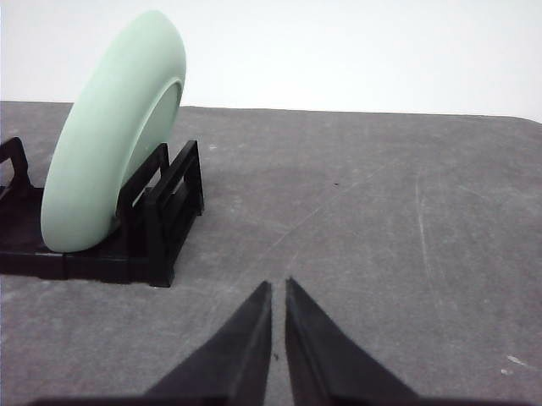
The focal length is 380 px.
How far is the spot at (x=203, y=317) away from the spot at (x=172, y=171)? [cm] 11.7 centimetres
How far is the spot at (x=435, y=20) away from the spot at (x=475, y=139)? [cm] 20.8 centimetres
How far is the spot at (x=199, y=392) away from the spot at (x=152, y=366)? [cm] 19.9 centimetres
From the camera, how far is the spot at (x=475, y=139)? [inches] 23.1 inches
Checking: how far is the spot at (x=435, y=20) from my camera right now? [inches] 24.5 inches
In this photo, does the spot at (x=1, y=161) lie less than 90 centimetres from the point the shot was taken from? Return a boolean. True
